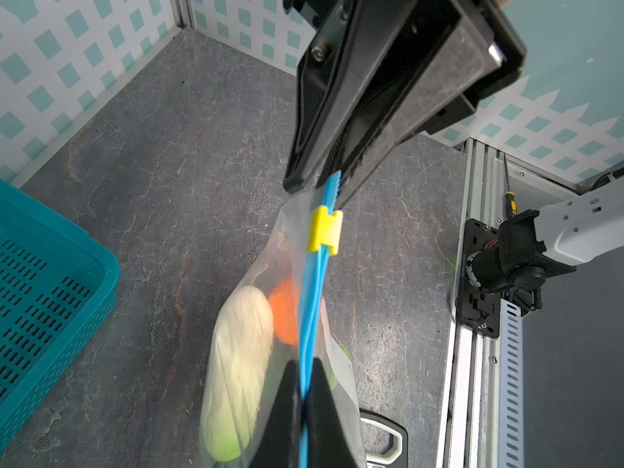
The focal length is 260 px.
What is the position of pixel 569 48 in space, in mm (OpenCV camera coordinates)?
(422, -285, 438)

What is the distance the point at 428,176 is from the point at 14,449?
2.359 feet

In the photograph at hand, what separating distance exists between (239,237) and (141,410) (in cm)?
24.3

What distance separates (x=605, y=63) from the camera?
1.440 feet

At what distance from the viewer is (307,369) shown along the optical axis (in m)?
0.074

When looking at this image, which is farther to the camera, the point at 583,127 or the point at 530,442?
the point at 583,127

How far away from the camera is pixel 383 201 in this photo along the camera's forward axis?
0.511 m

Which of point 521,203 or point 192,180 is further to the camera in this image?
point 521,203

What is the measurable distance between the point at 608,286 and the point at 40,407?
93.8 centimetres

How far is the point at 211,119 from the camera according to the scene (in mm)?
498

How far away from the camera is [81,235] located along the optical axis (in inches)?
10.95

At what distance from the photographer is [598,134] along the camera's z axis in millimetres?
535

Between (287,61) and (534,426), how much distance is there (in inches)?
31.41

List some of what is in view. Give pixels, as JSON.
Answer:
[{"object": "white-green cabbage", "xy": [242, 356]}, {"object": "blue zipper", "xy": [310, 308]}]

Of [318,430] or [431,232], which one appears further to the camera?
[431,232]

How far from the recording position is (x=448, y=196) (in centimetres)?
55.0

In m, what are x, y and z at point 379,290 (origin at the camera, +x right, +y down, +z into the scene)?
(0.111, 0.086, 0.443)

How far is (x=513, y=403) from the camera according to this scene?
1.379ft
